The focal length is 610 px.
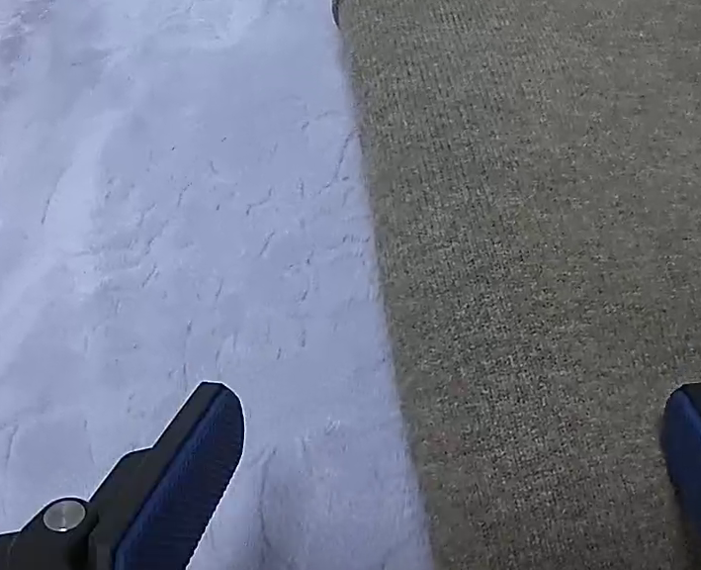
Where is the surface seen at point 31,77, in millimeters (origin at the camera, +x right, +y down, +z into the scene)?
(-165, -97, 265)

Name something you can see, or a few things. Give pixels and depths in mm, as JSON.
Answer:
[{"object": "lavender bed cover", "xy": [48, 94], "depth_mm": 259}, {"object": "olive-brown knit sweater", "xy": [643, 163], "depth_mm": 177}]

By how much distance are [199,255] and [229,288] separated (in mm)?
18

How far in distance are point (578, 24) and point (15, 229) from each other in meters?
0.25

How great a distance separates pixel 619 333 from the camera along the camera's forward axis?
15.6 centimetres

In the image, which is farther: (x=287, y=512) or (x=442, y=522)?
(x=287, y=512)

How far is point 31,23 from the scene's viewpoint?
11.00 inches

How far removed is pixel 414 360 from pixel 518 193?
6.0cm

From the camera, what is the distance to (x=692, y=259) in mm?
160

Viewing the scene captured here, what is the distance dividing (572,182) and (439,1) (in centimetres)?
9.7

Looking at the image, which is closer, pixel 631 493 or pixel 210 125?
pixel 631 493

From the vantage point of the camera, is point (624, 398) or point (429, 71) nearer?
point (624, 398)

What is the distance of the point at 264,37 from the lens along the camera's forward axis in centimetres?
24.4

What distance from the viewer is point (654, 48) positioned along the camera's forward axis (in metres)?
0.20

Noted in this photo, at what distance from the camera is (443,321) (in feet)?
0.56

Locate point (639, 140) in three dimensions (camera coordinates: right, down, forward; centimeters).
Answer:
(9.4, -4.7, 18.1)

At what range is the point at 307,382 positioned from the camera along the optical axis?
188 mm

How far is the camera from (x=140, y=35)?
0.26 metres
